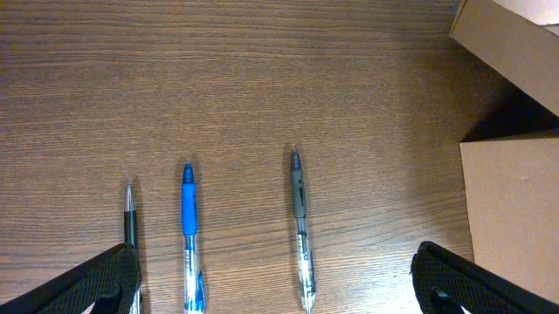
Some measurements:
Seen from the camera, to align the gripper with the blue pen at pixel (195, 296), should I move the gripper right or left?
left

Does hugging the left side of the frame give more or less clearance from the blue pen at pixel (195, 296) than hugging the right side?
less

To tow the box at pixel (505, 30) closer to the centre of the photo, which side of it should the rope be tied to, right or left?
left

